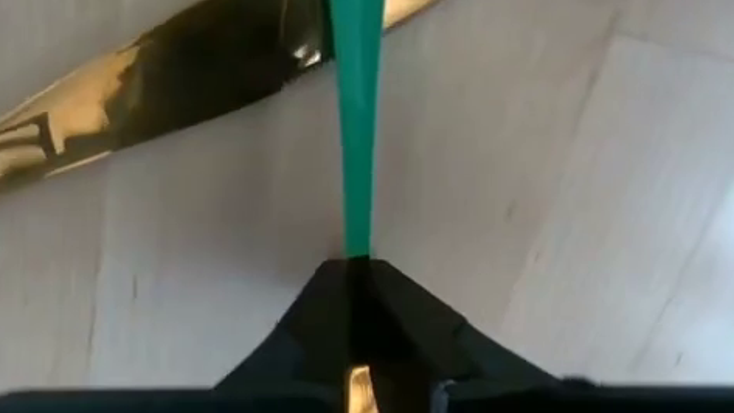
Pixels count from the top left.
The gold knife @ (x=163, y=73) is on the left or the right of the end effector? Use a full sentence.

With the gripper as reference, the gold knife @ (x=163, y=73) sits to the left.

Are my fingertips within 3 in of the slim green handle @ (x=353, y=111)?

Yes

